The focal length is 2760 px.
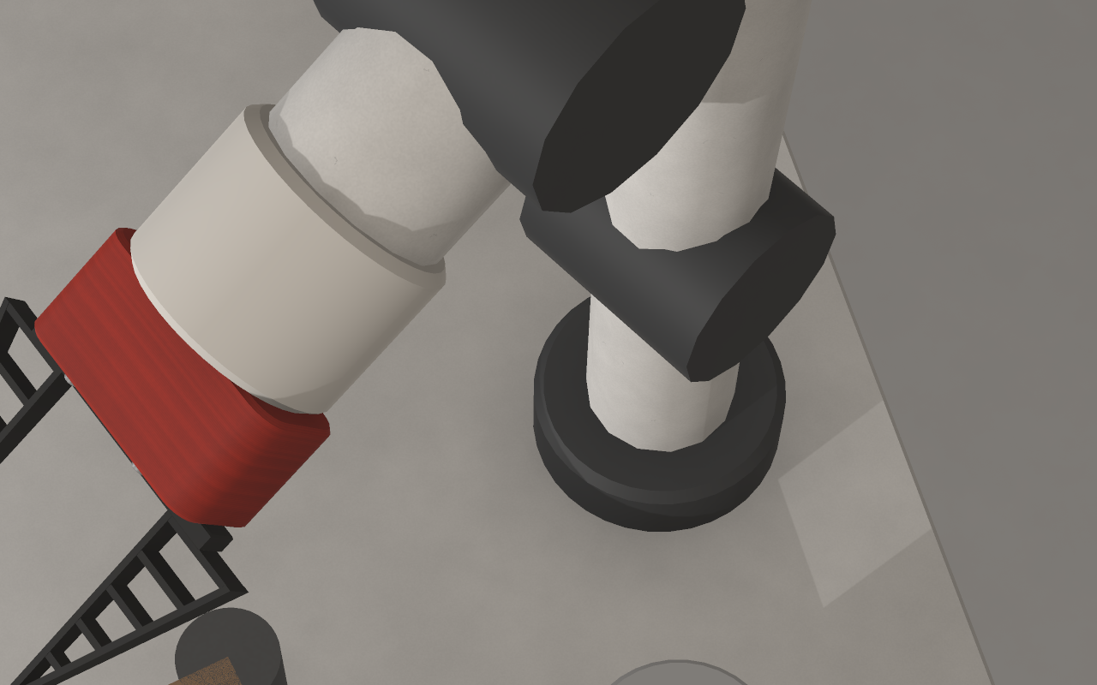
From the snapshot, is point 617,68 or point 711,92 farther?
point 711,92

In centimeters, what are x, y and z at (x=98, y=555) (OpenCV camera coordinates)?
(-18.3, 8.7, 112.3)

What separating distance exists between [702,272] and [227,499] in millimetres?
272

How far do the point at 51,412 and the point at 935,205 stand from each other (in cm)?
126.5

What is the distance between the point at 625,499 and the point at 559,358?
67 mm

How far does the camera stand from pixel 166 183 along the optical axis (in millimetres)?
1206

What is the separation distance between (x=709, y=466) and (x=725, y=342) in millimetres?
119

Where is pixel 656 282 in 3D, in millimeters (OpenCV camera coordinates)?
(38, -21, 975)

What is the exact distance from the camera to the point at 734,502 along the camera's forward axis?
1125mm

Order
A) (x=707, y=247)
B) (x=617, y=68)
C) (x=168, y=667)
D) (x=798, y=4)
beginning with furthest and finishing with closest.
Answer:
(x=168, y=667)
(x=707, y=247)
(x=798, y=4)
(x=617, y=68)

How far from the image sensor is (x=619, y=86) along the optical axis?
2.296 ft

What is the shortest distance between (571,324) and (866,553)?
15.3 cm

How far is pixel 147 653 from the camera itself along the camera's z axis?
1.10 meters

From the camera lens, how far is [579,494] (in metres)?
1.12

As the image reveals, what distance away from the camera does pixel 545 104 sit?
2.248ft

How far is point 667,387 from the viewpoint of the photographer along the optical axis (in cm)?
106.0

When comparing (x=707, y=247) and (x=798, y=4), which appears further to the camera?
(x=707, y=247)

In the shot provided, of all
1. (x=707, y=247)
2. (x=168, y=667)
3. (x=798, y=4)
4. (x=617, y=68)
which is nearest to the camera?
(x=617, y=68)

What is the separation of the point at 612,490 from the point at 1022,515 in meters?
1.11

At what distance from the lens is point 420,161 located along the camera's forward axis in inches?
28.02

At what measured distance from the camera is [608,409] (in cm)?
109.7

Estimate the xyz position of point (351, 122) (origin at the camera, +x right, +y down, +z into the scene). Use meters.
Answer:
(-0.051, -0.057, 0.713)
